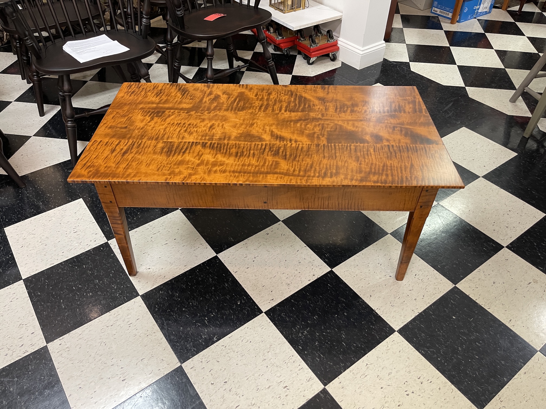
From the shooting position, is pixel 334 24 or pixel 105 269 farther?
pixel 334 24

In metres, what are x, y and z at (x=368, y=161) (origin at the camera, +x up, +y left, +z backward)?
(0.14, -0.30, -1.22)

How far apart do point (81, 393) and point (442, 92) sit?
262cm

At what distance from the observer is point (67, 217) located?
1771 millimetres

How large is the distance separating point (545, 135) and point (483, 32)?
1.62 meters

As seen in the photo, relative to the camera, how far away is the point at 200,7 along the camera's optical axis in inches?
95.2

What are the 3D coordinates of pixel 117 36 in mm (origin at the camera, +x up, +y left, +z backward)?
(907, 837, -2098)

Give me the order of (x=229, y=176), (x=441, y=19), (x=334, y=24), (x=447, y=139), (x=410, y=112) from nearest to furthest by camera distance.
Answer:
(x=229, y=176) → (x=410, y=112) → (x=447, y=139) → (x=334, y=24) → (x=441, y=19)

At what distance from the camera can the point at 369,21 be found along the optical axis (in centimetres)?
266

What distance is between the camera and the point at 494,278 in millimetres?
1531

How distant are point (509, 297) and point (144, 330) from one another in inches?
52.8

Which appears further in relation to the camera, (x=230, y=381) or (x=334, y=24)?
(x=334, y=24)

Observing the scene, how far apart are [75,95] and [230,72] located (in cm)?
106

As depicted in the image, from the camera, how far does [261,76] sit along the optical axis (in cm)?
278

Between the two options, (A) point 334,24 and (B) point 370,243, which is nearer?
(B) point 370,243

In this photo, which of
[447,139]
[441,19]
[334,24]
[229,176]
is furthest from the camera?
[441,19]

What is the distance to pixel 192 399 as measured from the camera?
1.18m

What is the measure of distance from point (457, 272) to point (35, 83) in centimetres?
241

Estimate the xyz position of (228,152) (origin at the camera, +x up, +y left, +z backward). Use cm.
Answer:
(17, 14, -124)

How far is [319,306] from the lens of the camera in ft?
4.71

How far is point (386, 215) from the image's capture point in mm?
1799

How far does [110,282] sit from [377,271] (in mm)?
1049

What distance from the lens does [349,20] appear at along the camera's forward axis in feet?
9.07
